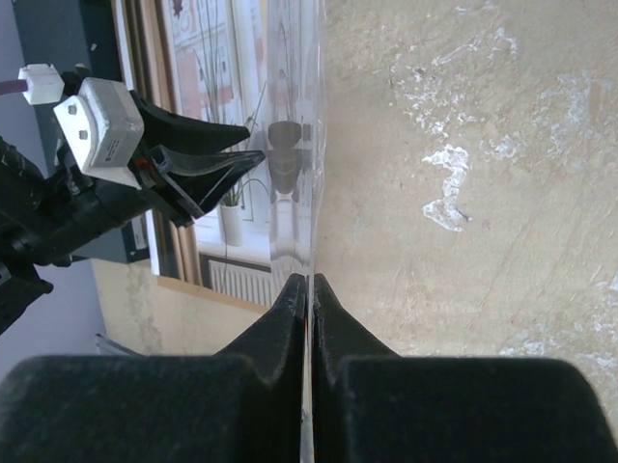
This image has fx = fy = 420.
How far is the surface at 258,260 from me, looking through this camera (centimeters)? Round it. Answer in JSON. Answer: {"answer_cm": 45}
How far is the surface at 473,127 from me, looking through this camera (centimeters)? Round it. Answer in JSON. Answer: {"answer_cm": 28}
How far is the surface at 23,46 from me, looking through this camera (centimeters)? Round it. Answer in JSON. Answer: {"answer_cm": 72}
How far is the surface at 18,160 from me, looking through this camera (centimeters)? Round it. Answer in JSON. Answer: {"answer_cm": 29}
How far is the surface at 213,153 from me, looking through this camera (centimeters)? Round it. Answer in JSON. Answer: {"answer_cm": 39}
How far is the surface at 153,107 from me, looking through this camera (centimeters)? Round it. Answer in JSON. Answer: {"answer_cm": 33}
